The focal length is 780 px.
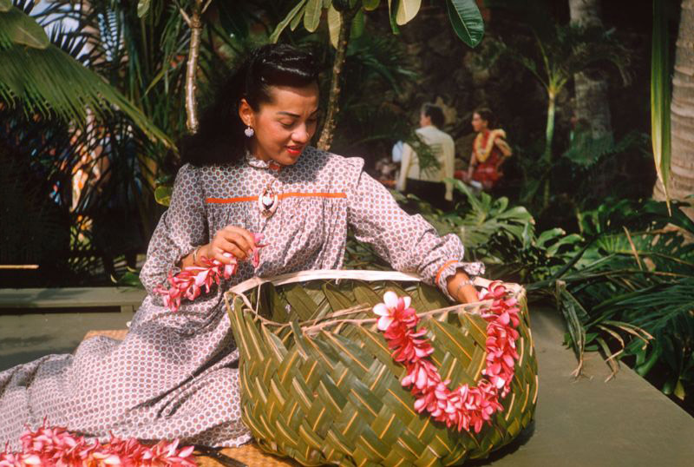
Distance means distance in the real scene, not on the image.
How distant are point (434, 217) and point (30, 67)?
8.27 ft

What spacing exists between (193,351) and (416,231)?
30.5 inches

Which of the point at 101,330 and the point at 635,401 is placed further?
the point at 101,330

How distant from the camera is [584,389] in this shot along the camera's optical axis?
270 centimetres

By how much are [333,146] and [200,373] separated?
280 centimetres

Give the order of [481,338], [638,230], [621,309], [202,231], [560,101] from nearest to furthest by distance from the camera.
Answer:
[481,338] → [202,231] → [621,309] → [638,230] → [560,101]

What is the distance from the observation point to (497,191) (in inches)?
334

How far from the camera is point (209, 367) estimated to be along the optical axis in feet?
7.85

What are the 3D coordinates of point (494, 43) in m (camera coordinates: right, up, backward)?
(1.58, 2.04, -8.41)

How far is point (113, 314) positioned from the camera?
3791mm

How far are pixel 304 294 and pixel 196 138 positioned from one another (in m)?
0.62

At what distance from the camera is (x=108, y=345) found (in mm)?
2516

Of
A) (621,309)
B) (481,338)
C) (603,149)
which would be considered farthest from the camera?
(603,149)

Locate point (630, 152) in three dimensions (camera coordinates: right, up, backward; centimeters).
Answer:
(344, 98, -948)

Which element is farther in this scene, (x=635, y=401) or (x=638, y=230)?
(x=638, y=230)

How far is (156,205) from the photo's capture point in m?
4.91

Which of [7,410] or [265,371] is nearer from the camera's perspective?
[265,371]

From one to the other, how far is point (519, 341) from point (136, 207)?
383 centimetres

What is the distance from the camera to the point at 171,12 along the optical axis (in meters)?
4.42

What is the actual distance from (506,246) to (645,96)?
697 centimetres

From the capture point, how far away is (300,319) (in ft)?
8.53

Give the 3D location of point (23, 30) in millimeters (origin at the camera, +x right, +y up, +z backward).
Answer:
(-1011, 634, -2445)

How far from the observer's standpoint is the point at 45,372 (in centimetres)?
255
